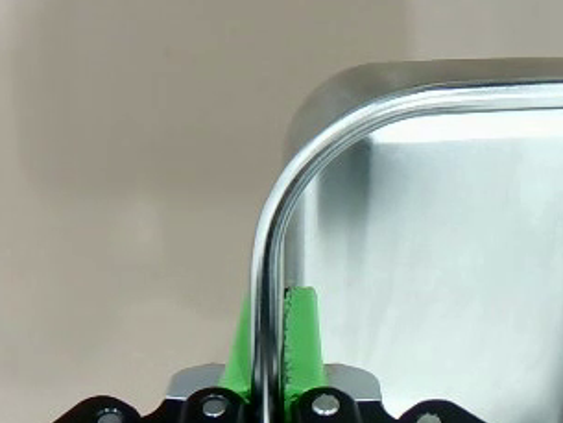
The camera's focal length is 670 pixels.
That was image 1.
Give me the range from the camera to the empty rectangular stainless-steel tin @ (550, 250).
0.207 m

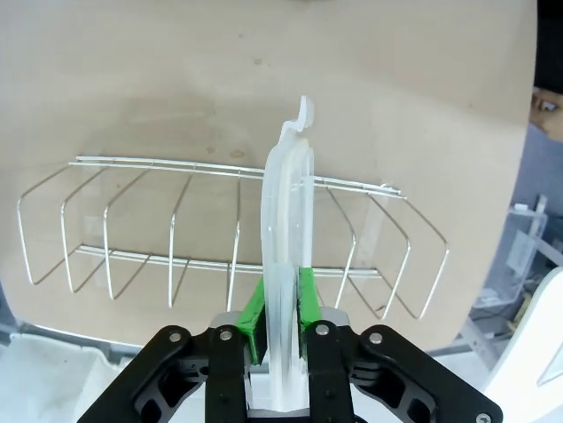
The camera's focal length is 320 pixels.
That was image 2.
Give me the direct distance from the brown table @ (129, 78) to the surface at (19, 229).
0.199 m

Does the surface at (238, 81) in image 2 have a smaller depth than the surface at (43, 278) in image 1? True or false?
True

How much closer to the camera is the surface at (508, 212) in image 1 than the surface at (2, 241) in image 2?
0.060 m

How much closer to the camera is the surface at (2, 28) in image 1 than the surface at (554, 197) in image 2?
1.075 m

